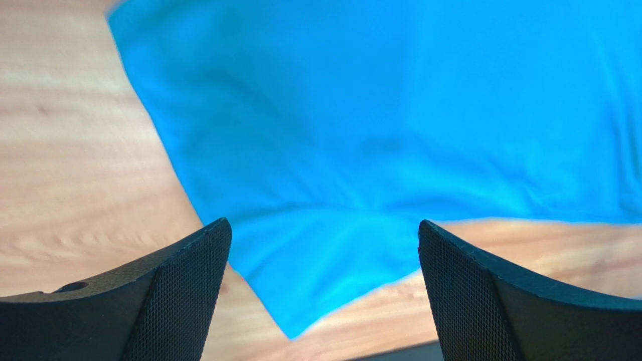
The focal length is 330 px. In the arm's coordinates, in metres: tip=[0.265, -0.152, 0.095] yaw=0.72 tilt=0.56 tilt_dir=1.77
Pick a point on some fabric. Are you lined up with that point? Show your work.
Fabric: at (359, 117)
Where the gripper would land: (287, 164)
Error right in the picture ≈ 0.052 m
Error up in the picture ≈ 0.030 m
Picture right, in the arm's axes = (cos(yaw), sin(yaw)) = (cos(0.72), sin(0.72)) = (0.752, 0.659)
Picture up, in the arm's axes = (-sin(yaw), cos(yaw)) = (-0.659, 0.752)
Move = error right * picture right + error up * picture up = 0.052 * (0.752, 0.659) + 0.030 * (-0.659, 0.752) = (0.019, 0.057) m
Target = tip + move = (0.265, -0.152) + (0.019, 0.057) = (0.284, -0.095) m
Length of the move = sqrt(0.019^2 + 0.057^2) = 0.060 m
Lined up (within 0.02 m)? 0.060 >= 0.02, so no
